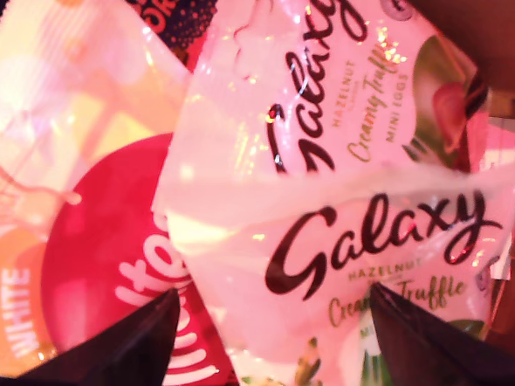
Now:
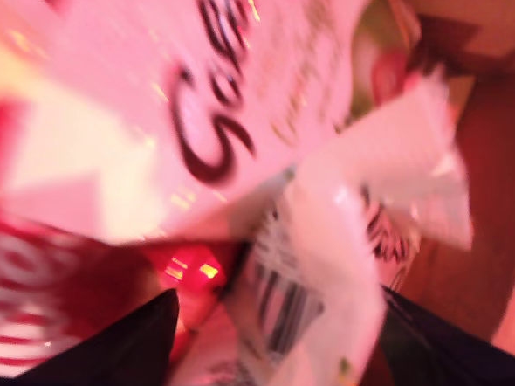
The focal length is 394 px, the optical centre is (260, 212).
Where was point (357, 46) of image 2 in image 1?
[417, 80]
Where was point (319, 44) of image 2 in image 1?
[383, 82]
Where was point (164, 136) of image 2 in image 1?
[262, 159]
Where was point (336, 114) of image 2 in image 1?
[404, 139]
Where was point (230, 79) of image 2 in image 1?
[312, 114]
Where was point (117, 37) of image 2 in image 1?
[228, 90]
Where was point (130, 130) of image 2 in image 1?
[237, 155]
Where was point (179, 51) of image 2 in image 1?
[272, 96]
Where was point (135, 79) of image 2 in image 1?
[241, 118]
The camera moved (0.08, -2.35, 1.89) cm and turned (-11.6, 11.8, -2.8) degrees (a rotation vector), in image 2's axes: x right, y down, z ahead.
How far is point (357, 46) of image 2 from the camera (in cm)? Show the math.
Same point in image 1: (417, 80)
Lens distortion: small
Without the rotation = (417, 80) rotated by (11.6, -11.8, 2.8) degrees = (347, 2)
Disparity in y = 2 - 46 = -44 px
Pixels from centre = 2 - 212 = -210 px
Depth = (focal length * move down - pixels from centre * move ahead) / disparity = (394 * (-2.35) - (-210) * 1.89) / (-44) = (-925.9 - (-396.9)) / (-44) = -529 / (-44) = 12.0 cm
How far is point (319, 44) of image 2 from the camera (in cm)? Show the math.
Same point in image 1: (383, 82)
Lens distortion: small
Without the rotation = (383, 82) rotated by (11.6, -11.8, 2.8) degrees = (313, -1)
Disparity in y = -1 - 44 = -45 px
Pixels from centre = -1 - 212 = -213 px
Depth = (focal length * move down - pixels from centre * move ahead) / disparity = (394 * (-2.35) - (-213) * 1.89) / (-45) = (-925.9 - (-402.57)) / (-45) = -523.33 / (-45) = 11.6 cm
